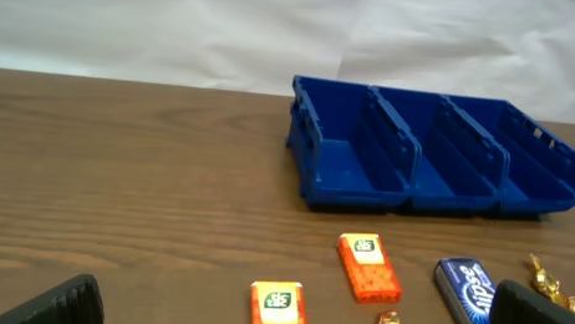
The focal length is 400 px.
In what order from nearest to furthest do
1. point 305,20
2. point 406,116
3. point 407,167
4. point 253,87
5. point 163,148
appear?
point 407,167, point 163,148, point 406,116, point 305,20, point 253,87

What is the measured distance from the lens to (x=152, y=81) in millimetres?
596

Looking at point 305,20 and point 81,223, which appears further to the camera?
point 305,20

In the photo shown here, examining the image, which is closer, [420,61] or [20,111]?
[20,111]

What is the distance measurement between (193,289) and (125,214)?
0.103 m

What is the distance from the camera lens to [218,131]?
0.508 meters

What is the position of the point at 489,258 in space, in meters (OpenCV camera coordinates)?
(0.195, 0.093, 0.389)

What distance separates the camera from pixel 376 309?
1.033ft

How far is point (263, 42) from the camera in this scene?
58.4cm

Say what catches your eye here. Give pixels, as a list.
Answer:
- tray (352, 183)

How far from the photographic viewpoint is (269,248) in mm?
351

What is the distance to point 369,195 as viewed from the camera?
15.32 inches

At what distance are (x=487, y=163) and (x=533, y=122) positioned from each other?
0.115m

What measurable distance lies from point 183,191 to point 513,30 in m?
0.567

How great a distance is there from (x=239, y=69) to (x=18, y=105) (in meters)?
0.289

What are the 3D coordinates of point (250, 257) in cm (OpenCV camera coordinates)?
(-3.1, 7.9, 33.9)

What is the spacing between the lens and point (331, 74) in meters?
0.627

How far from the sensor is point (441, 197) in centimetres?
40.4
